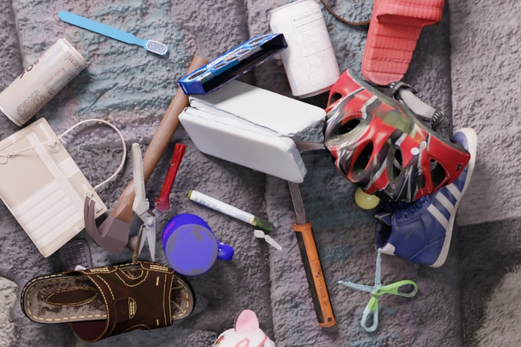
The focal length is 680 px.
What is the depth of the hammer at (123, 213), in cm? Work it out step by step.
Edge pixels: (196, 54), (109, 251)
Physical size across the line of sight: about 32.5 cm
Size in pixels = sqrt((196 - 109)^2 + (251 - 54)^2) = 215 px
Distance = focal length * physical size / size in pixels = 680 * 32.5 / 215 = 102.8 cm
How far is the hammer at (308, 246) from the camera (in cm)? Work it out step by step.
Edge pixels: (306, 142), (319, 325)
Physical size across the line of sight: about 29.8 cm
Size in pixels = sqrt((319 - 306)^2 + (325 - 142)^2) = 183 px
Distance = focal length * physical size / size in pixels = 680 * 29.8 / 183 = 110.7 cm
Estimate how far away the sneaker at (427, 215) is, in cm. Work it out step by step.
Edge pixels: (466, 127), (424, 265)
Physical size across the line of sight: about 23.2 cm
Size in pixels = sqrt((466 - 424)^2 + (265 - 127)^2) = 144 px
Distance = focal length * physical size / size in pixels = 680 * 23.2 / 144 = 109.6 cm
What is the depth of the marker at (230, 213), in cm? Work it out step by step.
Edge pixels: (188, 193), (274, 229)
Physical size across the line of sight: about 14.8 cm
Size in pixels = sqrt((274 - 188)^2 + (229 - 193)^2) = 93 px
Distance = focal length * physical size / size in pixels = 680 * 14.8 / 93 = 108.2 cm
